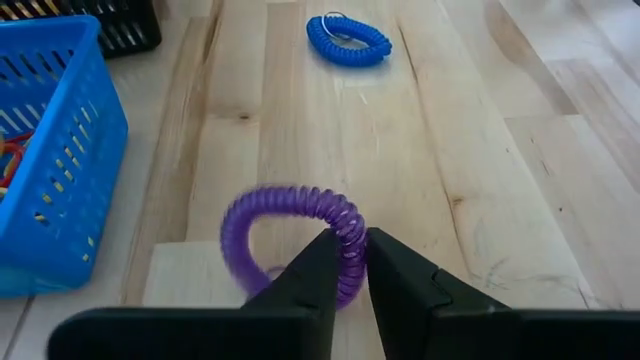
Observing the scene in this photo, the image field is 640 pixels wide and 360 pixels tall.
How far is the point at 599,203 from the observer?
0.15 m

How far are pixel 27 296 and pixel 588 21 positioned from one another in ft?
1.18

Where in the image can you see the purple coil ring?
(290, 240)

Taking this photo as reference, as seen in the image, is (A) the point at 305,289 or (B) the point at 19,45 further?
(B) the point at 19,45

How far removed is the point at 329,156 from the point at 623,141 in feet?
0.50

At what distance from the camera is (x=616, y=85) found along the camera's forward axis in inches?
7.48

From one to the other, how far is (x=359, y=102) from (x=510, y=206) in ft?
0.31

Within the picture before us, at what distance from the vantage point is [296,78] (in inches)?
7.88

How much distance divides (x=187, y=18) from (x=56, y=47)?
12.0 cm

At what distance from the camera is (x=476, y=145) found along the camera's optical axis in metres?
0.17

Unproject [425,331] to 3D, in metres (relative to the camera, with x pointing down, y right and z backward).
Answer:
(0.028, 0.019, -0.061)

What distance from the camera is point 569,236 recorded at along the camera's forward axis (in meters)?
0.14

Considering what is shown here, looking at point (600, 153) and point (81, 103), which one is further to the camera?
point (600, 153)

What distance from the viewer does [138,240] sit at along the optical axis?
0.466 feet

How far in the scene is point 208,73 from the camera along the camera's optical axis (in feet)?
0.67

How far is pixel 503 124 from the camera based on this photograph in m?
0.17

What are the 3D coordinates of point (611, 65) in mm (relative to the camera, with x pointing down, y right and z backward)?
(-74, 181, -201)

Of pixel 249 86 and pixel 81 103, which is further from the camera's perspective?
pixel 249 86
